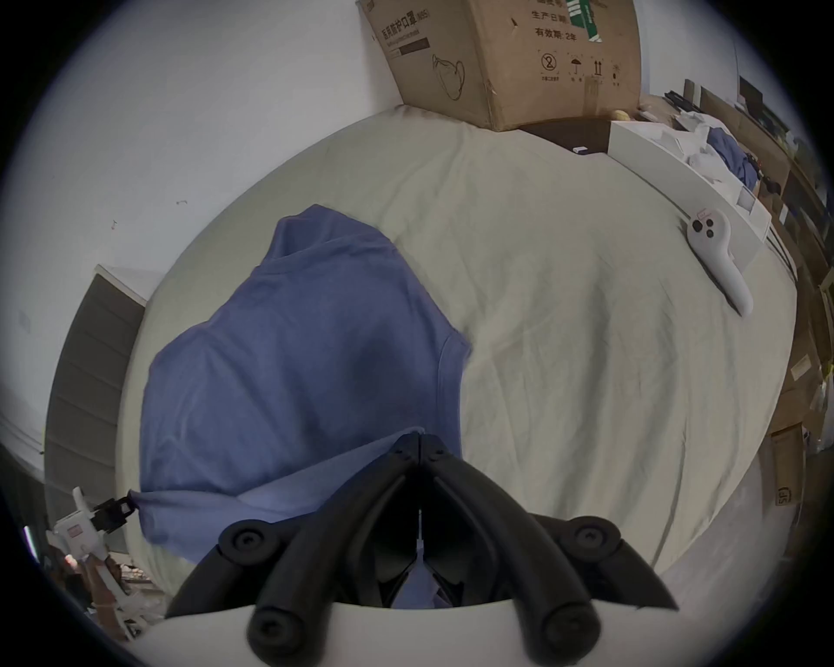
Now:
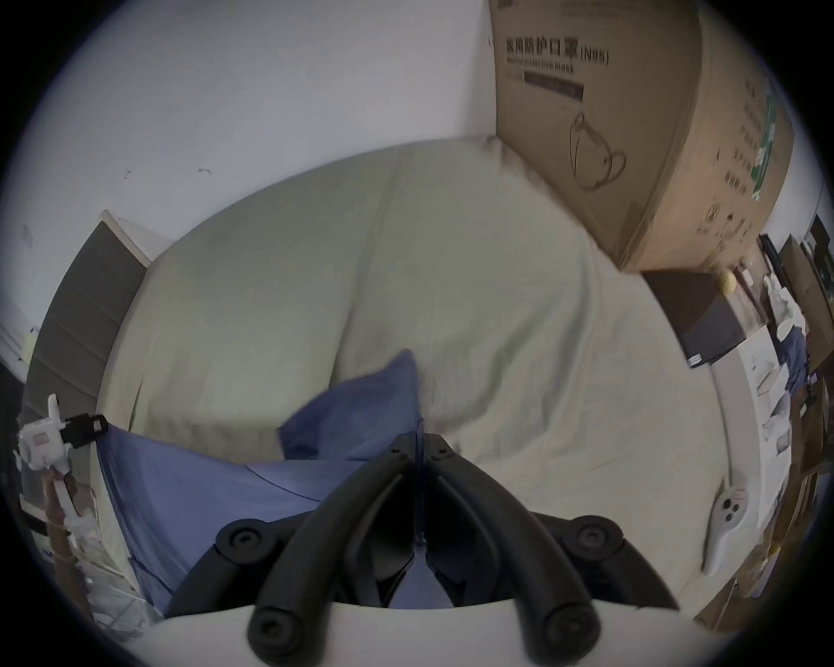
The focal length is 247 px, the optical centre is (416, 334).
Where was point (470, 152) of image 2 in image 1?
[382, 119]
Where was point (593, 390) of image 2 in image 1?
[478, 177]
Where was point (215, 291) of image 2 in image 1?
[210, 262]
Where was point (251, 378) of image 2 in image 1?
[243, 275]
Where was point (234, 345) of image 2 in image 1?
[230, 271]
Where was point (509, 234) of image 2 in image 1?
[407, 142]
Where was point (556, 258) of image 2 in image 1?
[441, 140]
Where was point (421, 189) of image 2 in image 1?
[347, 148]
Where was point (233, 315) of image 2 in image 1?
[227, 260]
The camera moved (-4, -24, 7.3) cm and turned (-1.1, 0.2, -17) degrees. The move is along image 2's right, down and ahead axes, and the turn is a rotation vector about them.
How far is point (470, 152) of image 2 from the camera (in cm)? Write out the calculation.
Match in image 1: (382, 119)
Lens distortion: too large to triangulate
Depth by eye ≈ 49.4 cm
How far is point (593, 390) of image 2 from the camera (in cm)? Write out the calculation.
Match in image 1: (478, 177)
Lens distortion: too large to triangulate
Depth by eye ≈ 20.7 cm
